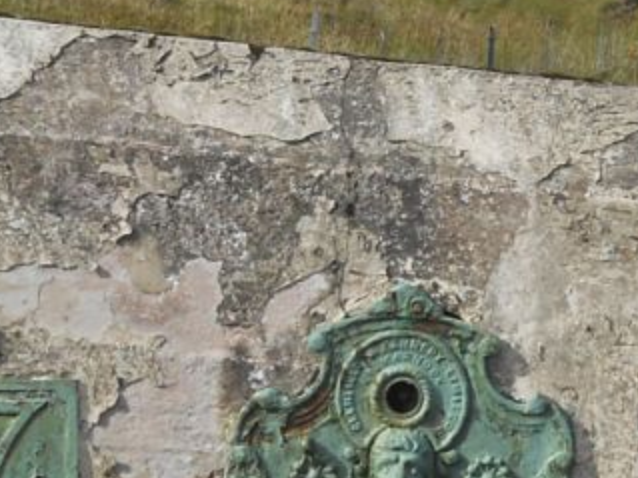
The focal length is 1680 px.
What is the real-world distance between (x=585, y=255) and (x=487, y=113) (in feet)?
1.40

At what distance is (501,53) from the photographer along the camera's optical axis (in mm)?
7511

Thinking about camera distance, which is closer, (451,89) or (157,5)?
(451,89)

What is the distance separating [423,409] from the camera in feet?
13.6

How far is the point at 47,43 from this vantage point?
4.12m

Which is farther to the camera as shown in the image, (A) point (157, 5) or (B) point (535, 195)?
(A) point (157, 5)

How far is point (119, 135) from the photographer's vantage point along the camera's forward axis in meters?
4.13

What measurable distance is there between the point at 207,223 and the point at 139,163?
22 cm

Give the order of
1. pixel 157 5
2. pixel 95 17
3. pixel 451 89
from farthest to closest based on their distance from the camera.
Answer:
pixel 157 5, pixel 95 17, pixel 451 89

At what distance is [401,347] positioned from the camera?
4.12m

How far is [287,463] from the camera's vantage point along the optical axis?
418 cm

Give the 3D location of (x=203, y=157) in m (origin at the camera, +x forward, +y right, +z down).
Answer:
(4.12, -0.28, -0.20)

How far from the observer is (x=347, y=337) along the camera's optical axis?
13.6 feet

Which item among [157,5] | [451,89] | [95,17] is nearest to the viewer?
[451,89]

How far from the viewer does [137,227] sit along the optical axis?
13.6 ft

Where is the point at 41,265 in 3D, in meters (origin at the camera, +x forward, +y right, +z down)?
(4.17, -0.67, 0.06)

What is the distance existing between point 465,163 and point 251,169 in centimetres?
52

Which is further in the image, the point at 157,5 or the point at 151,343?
the point at 157,5

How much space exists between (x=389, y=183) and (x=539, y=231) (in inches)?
15.3

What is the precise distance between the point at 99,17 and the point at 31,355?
3.55m

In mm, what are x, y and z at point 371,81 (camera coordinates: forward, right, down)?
(4097, 127, -386)

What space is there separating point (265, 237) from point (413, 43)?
3660 millimetres

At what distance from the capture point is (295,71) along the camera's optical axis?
410cm
